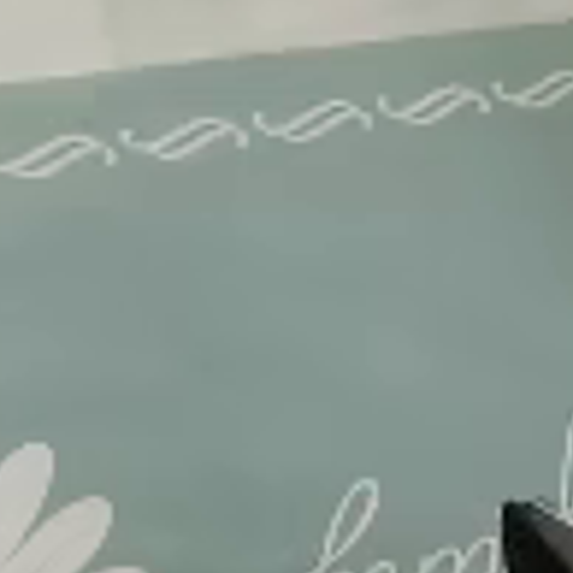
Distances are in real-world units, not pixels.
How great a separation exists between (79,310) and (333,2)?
10.5 centimetres

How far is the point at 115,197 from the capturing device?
339 millimetres

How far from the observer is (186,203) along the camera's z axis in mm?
346

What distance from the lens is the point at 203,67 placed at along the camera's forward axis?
35.2 cm

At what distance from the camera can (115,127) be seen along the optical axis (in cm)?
34.1

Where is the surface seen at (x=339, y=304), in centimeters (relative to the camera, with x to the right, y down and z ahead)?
(1.3, 0.4, 35.7)

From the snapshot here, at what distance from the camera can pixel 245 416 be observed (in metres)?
0.344

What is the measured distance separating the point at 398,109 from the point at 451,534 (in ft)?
0.361

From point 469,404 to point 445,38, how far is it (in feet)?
0.317

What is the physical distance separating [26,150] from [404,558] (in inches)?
5.38

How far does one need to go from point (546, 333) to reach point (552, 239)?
26 millimetres

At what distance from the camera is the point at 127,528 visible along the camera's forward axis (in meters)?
0.330

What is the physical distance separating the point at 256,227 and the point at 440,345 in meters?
0.057

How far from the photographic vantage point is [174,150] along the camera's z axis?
34.6 cm

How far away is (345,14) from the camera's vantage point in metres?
0.368

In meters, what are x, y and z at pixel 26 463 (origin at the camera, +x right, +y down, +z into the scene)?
(-0.060, 0.041, 0.323)

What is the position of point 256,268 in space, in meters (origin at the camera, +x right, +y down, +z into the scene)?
(-0.007, -0.004, 0.350)

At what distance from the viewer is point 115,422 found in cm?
33.2
